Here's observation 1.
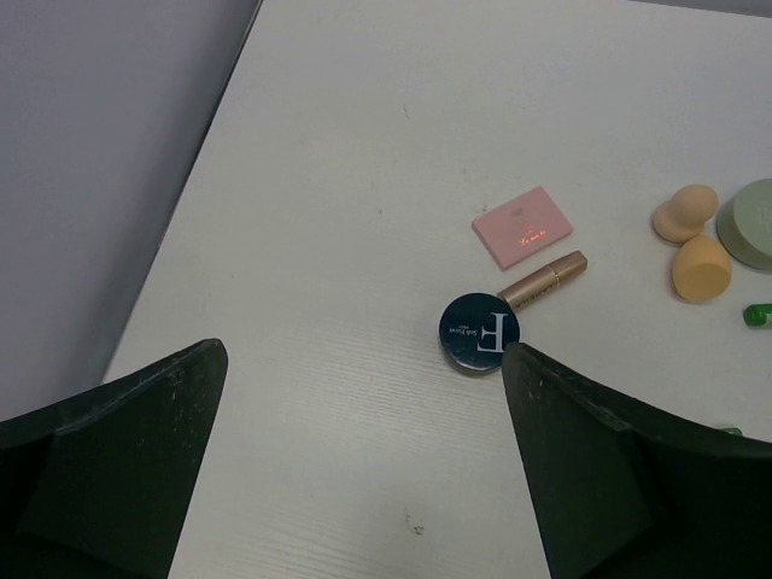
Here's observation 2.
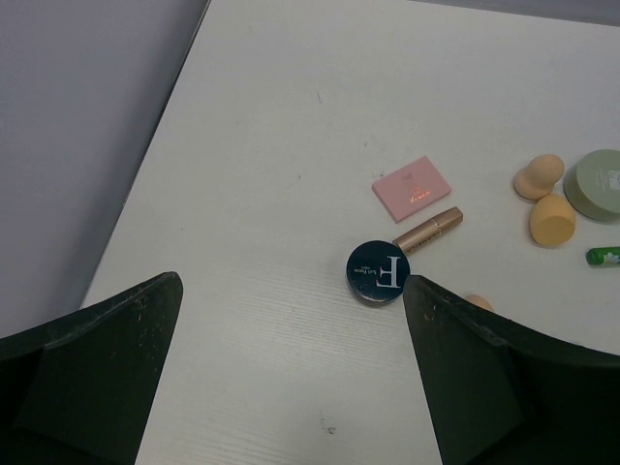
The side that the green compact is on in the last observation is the right.
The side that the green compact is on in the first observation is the right.
